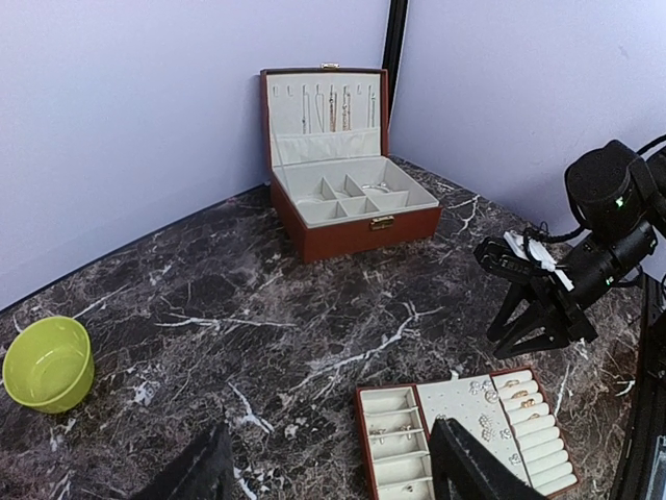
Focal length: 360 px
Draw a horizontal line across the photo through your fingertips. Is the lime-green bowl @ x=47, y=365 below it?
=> no
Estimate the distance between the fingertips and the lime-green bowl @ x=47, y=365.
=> 392 mm
